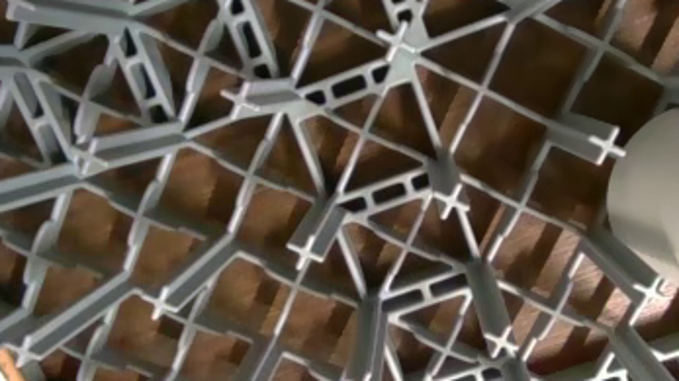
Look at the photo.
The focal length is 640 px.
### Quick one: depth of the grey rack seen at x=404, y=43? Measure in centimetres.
26.5 cm, roughly.

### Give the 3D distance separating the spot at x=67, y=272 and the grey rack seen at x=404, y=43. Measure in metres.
About 0.192 m.

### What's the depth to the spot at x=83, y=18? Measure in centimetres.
Approximately 25.2 cm.

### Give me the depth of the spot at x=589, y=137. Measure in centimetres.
Close to 20.7 cm.

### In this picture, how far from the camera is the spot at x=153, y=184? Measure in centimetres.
Approximately 29.6 cm.

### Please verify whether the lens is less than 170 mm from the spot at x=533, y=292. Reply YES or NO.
NO

